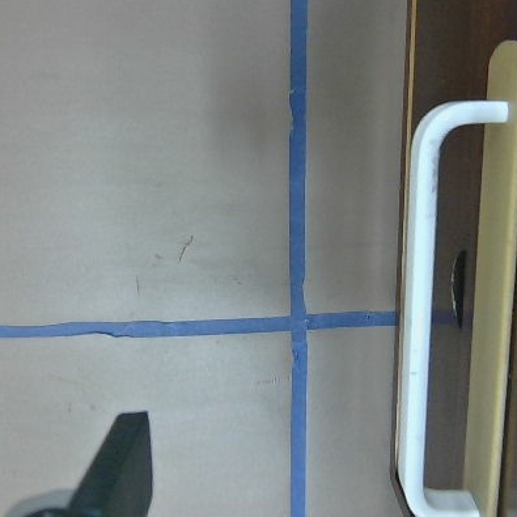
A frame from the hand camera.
The alignment correction needed for the white handle in the gripper frame is 3.6 cm right and 4.5 cm down.
Ignoring sideways offset, the white handle is ahead of the fingertips along the gripper's pointing direction by 7.0 cm.
